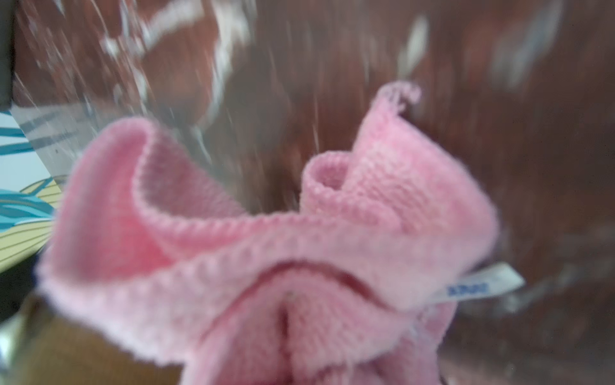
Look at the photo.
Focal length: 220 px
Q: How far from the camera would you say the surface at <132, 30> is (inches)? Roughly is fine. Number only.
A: 4
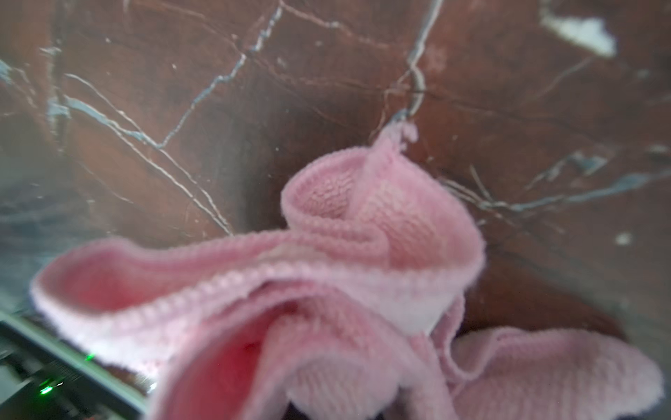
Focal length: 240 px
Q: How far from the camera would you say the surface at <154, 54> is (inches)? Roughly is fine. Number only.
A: 3
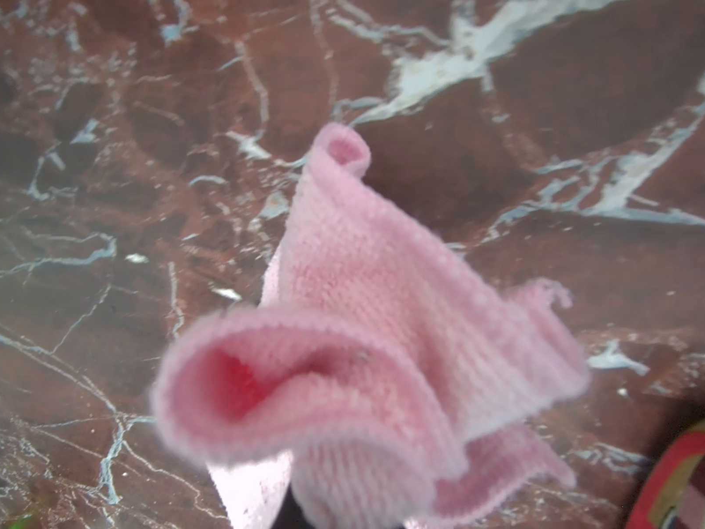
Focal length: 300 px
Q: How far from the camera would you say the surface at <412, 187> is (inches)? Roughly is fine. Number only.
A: 5
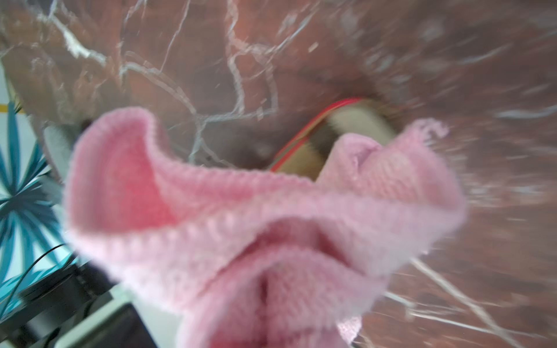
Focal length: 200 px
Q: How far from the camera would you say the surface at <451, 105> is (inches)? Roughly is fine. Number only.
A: 4
